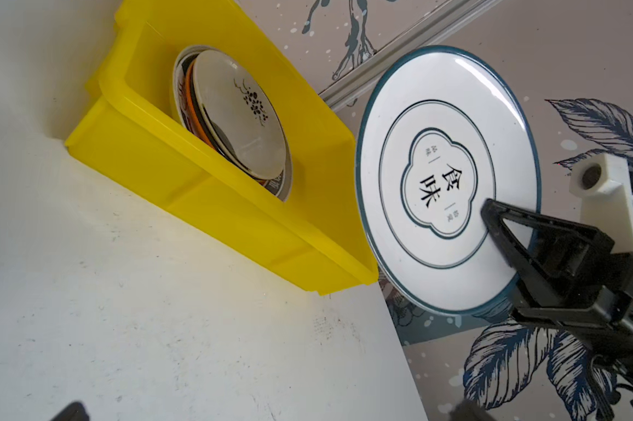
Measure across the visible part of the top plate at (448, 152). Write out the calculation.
Physical size ≈ 17.9 cm
Edge pixels: (443, 313), (452, 48)
Apparent size = √((452 - 443)² + (313 - 48)²) = 265 px
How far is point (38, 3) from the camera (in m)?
0.344
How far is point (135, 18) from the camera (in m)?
0.287
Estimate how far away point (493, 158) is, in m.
0.291
